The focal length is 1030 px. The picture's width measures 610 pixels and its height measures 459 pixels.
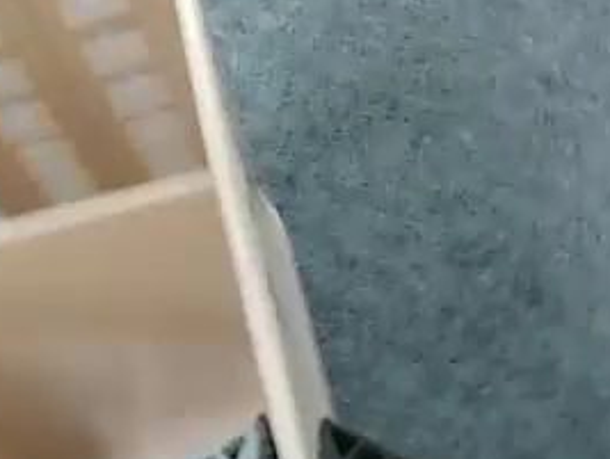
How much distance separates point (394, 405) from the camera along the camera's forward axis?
0.958ft

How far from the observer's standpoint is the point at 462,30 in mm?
338

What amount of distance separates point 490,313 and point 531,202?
39 millimetres

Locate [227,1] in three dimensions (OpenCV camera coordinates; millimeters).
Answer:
(-25, -74, 344)

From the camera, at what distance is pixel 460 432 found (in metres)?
0.288

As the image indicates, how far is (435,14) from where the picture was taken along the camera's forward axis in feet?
1.116

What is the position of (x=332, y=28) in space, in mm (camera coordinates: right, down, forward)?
(9, -65, 340)

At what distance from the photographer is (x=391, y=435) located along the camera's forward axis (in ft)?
0.949

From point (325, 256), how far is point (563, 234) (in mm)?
73

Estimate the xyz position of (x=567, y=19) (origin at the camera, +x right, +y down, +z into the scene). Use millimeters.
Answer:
(87, -69, 338)

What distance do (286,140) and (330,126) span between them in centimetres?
1.4

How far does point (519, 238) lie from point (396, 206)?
0.039 meters

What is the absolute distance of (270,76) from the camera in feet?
1.094

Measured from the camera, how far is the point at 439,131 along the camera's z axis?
1.064 ft

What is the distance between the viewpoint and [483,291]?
30.4 cm

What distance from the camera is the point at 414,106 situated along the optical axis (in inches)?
12.91
